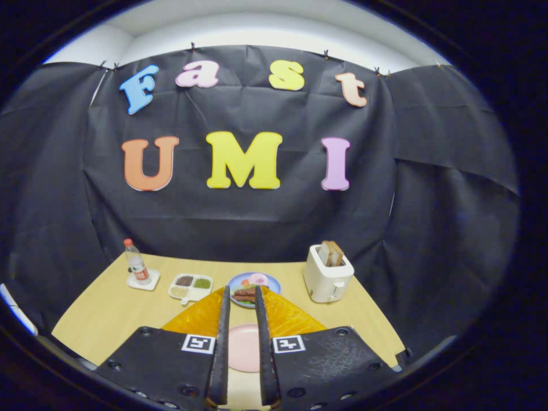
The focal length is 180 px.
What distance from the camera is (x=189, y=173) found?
0.773 m

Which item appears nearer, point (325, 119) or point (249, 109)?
point (249, 109)

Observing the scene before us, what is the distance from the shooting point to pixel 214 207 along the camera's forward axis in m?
0.831

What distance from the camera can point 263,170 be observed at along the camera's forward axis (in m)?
0.839

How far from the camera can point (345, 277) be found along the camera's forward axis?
522mm

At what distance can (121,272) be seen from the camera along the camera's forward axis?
21.16 inches

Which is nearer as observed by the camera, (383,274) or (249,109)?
(249,109)

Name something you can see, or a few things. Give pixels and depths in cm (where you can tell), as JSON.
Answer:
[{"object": "toaster", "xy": [327, 277], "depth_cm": 52.6}, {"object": "blue plate", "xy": [272, 282], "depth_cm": 65.8}, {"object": "bottle", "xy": [137, 264], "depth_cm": 47.4}, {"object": "orange mat", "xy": [190, 319], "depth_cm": 7.8}, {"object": "desk", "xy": [107, 314]}, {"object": "pink plate", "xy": [244, 347]}]

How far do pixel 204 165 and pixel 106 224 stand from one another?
712mm

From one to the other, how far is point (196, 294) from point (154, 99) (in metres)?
1.060

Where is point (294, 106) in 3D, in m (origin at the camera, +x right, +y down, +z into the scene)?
(0.123, -0.569, 0.795)

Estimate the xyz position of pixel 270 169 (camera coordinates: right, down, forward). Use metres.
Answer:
(-0.012, -0.193, 0.843)

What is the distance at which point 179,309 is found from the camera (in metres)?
0.454

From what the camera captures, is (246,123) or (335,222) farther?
(335,222)

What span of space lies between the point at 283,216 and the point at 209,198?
1.215 feet

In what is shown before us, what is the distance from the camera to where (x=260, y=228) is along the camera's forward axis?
88.9 centimetres

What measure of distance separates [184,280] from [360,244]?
95.0 cm

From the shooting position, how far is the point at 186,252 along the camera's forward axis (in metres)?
0.844
